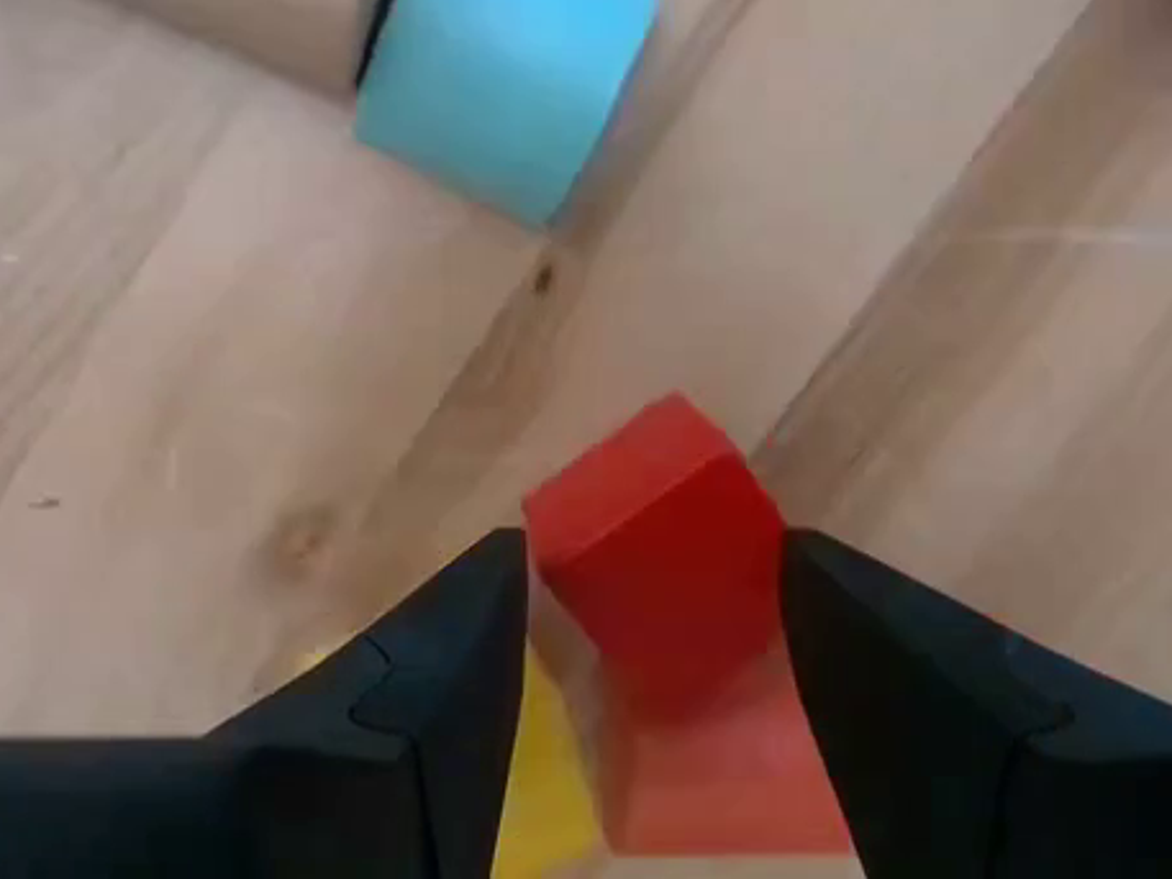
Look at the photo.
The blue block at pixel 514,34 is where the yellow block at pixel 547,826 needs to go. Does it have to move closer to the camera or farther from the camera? Closer.
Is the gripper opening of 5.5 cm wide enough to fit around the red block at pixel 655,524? Yes.
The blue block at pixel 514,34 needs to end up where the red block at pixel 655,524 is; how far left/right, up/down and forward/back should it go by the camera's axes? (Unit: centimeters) 1.8 cm right, 6.0 cm down, 1.0 cm forward.
